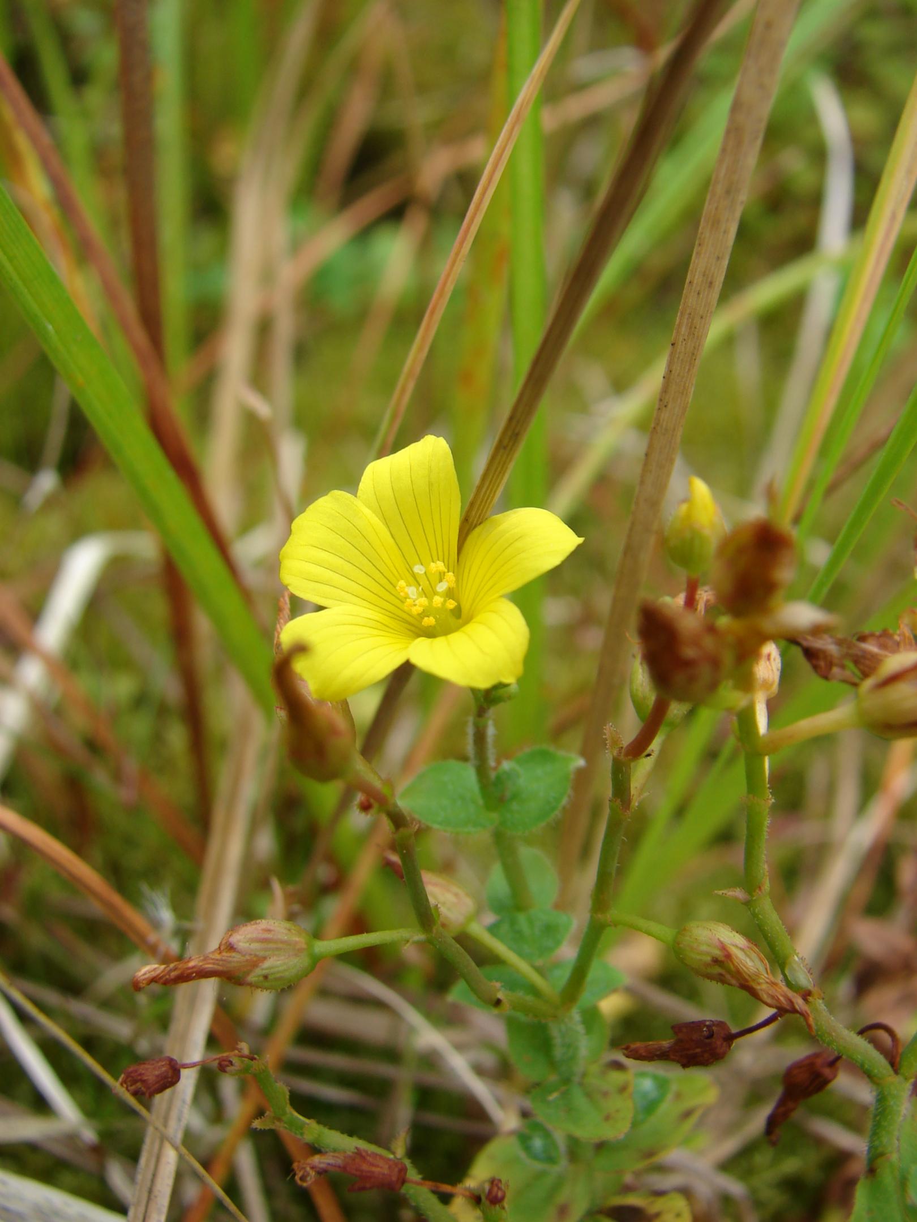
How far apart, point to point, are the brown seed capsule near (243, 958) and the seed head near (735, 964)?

~3.0 cm.

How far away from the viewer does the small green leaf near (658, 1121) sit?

~10.4 cm.

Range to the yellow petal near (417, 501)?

~10.2 cm.

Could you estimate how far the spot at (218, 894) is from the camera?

~12.2 cm.

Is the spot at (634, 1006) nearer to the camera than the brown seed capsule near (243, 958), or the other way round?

The brown seed capsule near (243, 958).

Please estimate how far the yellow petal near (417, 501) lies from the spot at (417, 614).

~0.9 cm.

